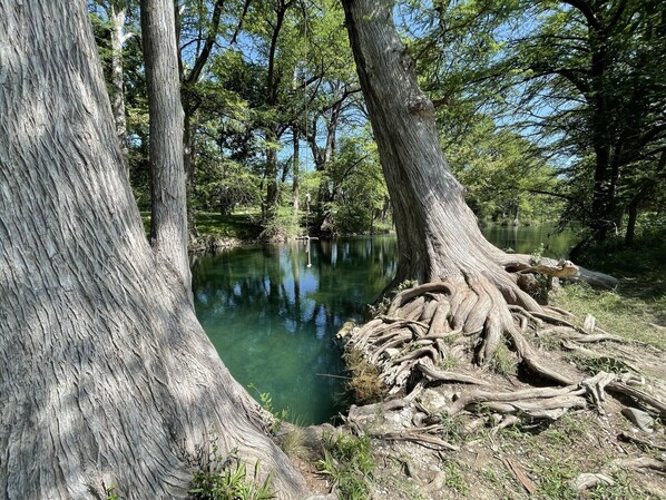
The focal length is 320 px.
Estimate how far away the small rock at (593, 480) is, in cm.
191.7
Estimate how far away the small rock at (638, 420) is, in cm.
233.2
